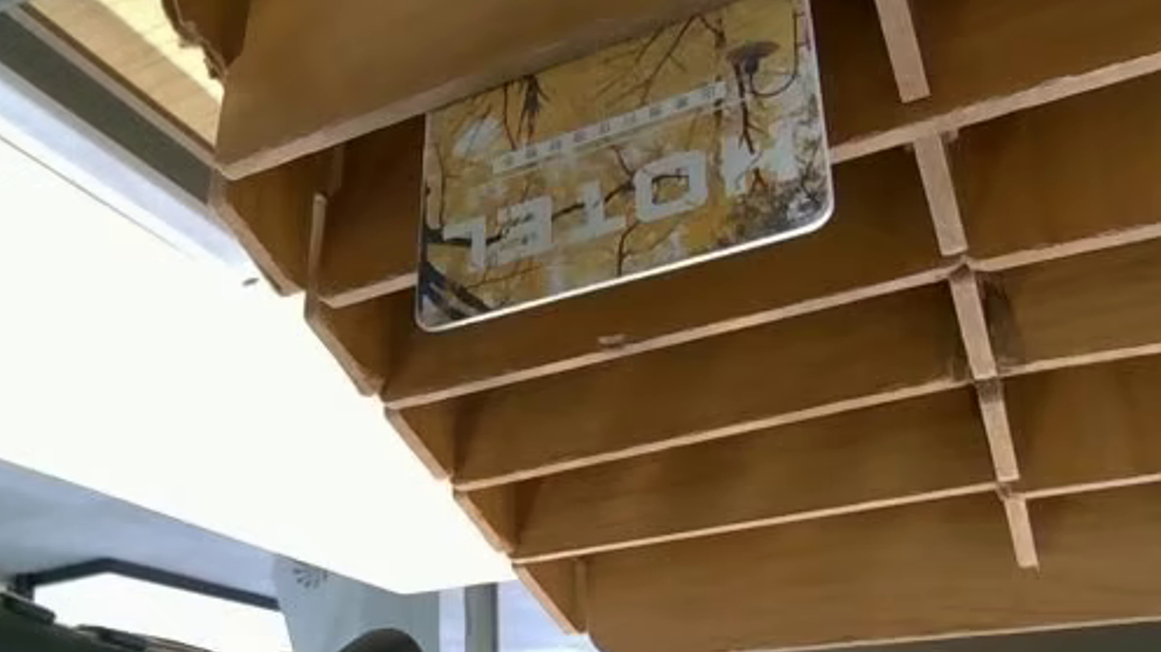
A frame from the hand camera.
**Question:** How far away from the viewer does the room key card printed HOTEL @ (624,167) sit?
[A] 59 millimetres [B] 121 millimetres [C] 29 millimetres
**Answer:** B

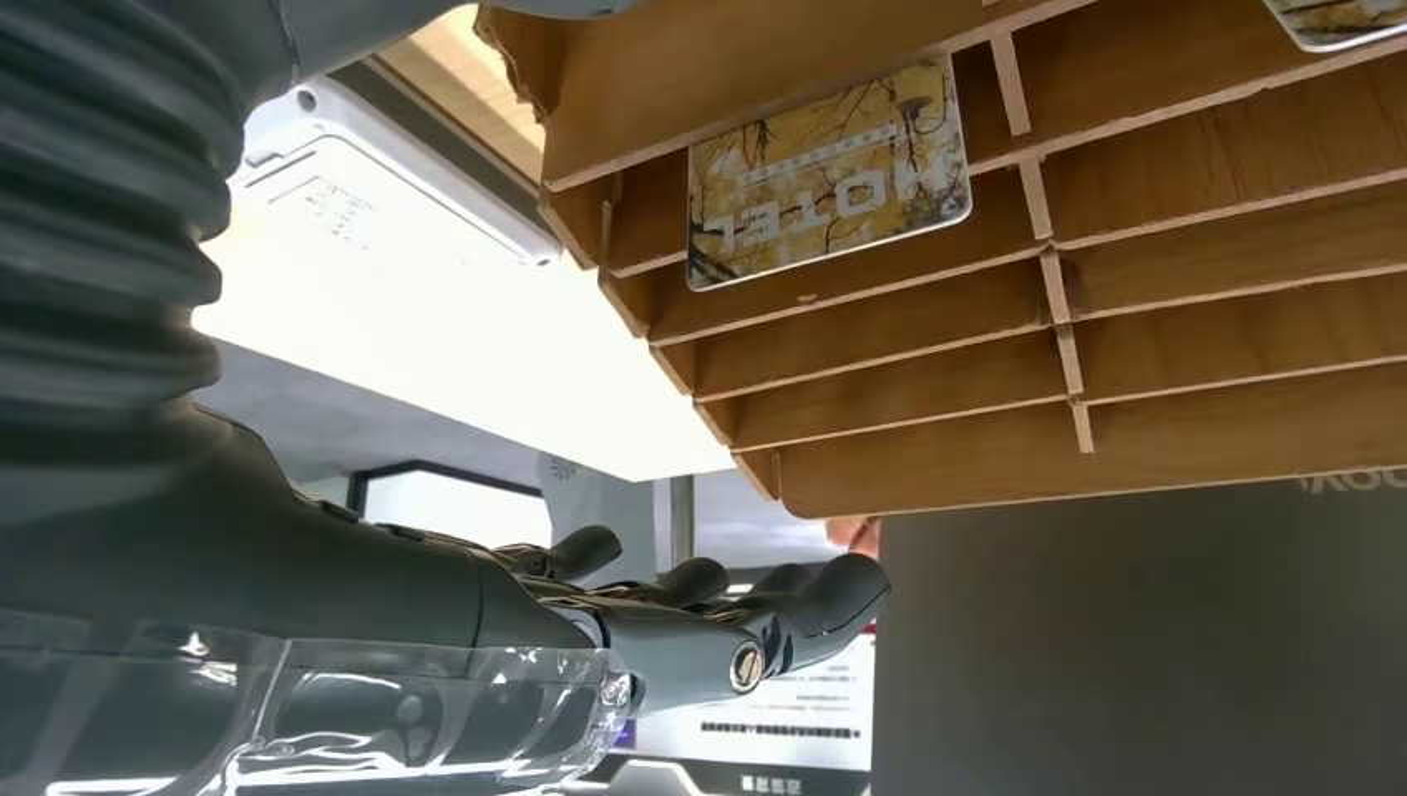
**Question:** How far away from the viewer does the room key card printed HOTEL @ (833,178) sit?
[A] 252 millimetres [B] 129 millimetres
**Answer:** B

